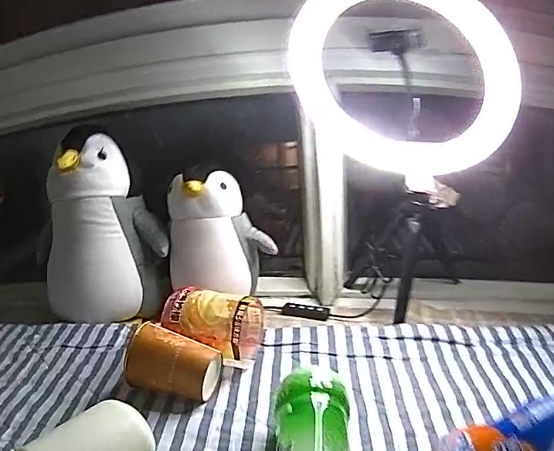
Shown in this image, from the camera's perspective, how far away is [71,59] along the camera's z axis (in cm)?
64.0

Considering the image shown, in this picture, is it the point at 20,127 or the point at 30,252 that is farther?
the point at 30,252

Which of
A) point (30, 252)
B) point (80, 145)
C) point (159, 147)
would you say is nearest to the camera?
point (80, 145)

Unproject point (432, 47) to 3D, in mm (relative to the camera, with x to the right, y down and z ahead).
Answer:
(206, -240, 575)

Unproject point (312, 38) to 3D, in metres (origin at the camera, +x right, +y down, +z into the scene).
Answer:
(0.046, -0.215, 0.515)

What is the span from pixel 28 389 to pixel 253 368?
0.27 metres

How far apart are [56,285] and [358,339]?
0.44m

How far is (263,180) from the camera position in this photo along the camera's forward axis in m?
0.73

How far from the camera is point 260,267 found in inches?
30.10

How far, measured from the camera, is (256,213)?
2.445 feet

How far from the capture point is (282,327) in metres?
0.65

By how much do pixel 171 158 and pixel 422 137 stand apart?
1.233 feet

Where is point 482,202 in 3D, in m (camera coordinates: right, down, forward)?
(0.322, -0.050, 0.703)

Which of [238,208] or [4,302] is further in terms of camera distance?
[4,302]

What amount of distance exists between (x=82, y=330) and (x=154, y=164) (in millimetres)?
283

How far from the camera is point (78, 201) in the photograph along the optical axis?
0.62 m

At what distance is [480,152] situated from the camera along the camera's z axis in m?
0.52

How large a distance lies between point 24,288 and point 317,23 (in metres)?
0.69

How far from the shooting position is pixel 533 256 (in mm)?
719

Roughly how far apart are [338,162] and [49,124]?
46.9 cm

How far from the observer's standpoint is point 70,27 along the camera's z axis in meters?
0.63

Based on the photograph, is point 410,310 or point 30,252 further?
point 30,252

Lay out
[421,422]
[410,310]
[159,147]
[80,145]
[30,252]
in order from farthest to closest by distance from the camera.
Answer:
[30,252]
[159,147]
[410,310]
[80,145]
[421,422]
